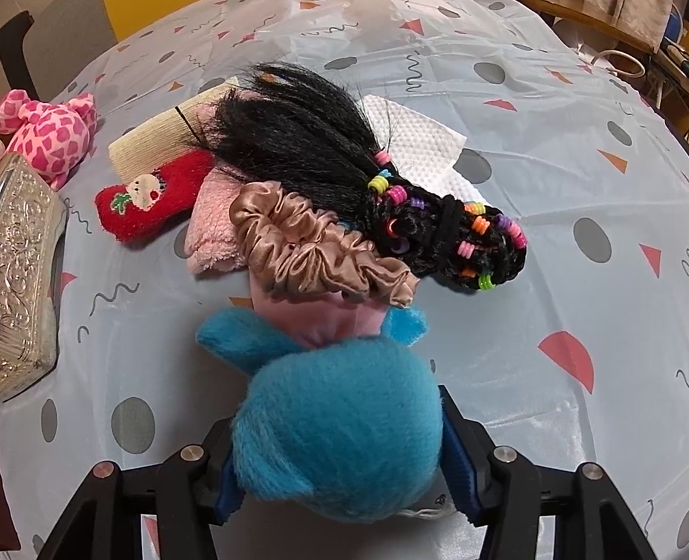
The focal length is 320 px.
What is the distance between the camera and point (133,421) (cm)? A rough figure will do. 13 centimeters
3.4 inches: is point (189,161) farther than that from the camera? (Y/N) Y
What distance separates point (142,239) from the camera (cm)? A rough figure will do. 19 centimeters
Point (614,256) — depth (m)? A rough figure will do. 0.14 meters
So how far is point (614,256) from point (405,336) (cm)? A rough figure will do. 15 centimeters
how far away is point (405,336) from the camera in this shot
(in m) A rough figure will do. 0.13 meters
